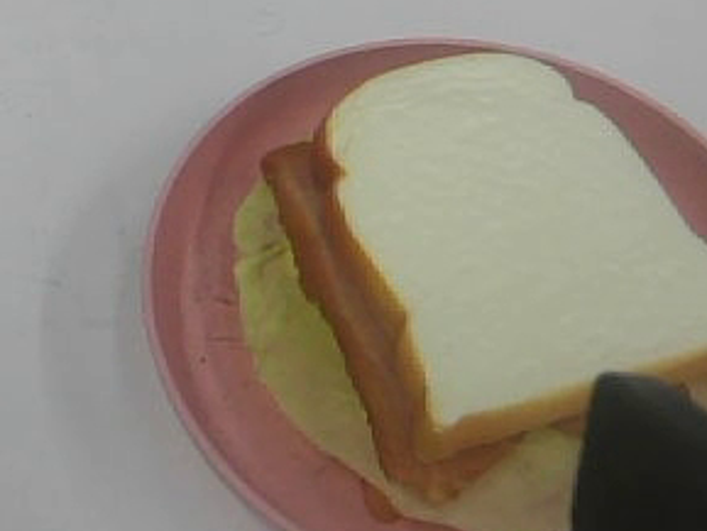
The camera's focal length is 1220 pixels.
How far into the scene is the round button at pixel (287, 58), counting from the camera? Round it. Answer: I'd need a view that shows the round button, and this one doesn't.
